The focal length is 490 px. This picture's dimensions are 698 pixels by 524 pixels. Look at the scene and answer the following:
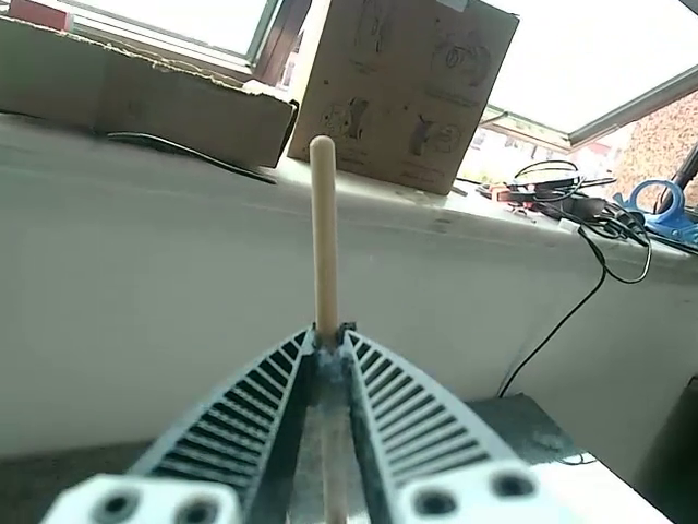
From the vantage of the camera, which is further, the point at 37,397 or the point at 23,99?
the point at 37,397

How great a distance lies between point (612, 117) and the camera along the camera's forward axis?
3.988 feet

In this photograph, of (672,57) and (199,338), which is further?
(672,57)

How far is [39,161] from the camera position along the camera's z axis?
29.4 centimetres

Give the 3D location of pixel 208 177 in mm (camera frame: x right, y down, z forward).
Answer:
(-97, -58, 341)

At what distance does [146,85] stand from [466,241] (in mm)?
331

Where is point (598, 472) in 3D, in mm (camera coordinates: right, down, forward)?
(303, 256, 603)

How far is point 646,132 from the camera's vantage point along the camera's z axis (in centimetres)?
122.9

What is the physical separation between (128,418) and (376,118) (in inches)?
13.80

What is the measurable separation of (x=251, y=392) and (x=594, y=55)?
1.22 metres

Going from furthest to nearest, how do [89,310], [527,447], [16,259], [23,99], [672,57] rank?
[672,57], [527,447], [89,310], [16,259], [23,99]

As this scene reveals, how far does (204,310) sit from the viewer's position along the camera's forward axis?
0.42 metres

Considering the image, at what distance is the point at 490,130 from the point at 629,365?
0.60 meters

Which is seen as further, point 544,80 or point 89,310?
point 544,80

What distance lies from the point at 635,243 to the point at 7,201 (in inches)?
26.57

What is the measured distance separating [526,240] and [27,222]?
0.46 metres

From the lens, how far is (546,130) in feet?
4.10

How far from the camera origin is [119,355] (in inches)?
15.79

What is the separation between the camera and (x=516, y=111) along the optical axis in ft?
3.88

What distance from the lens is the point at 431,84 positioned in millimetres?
464

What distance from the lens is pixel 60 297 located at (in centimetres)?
35.6

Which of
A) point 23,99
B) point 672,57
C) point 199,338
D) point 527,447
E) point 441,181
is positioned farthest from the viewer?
point 672,57

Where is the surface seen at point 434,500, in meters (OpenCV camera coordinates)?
(0.013, 0.035, 0.074)
